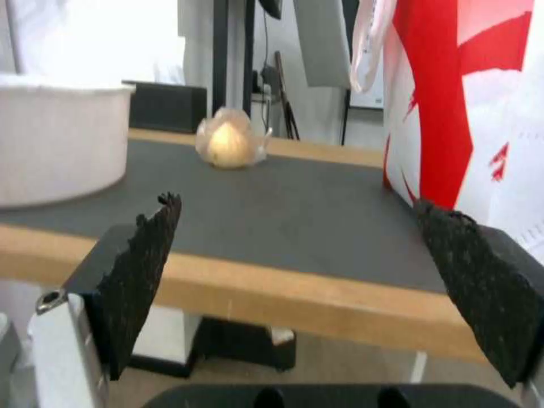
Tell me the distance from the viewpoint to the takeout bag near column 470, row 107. 23.4 centimeters
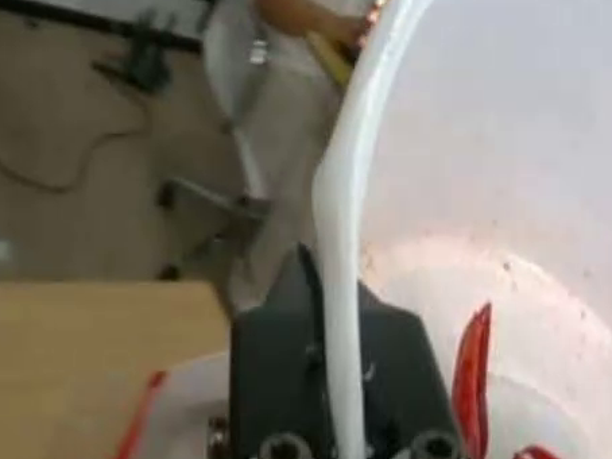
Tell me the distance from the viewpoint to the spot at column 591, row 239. 24.2 centimeters
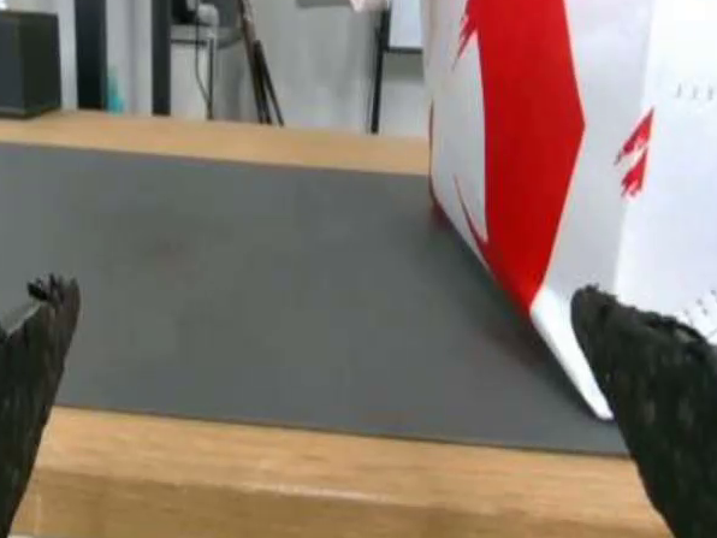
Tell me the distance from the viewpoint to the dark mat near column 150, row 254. 34.7 centimeters
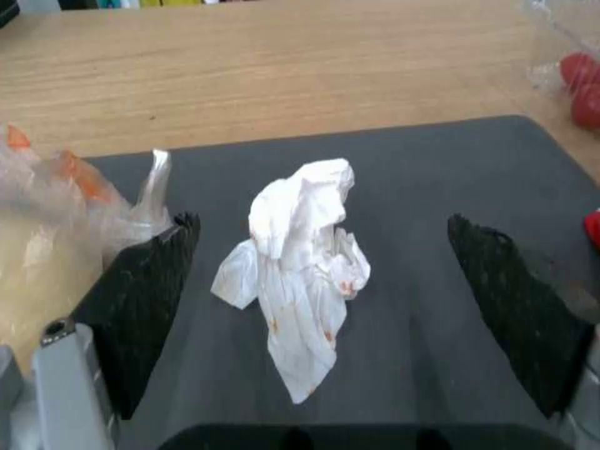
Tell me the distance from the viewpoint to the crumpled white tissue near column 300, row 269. 12.5 centimeters
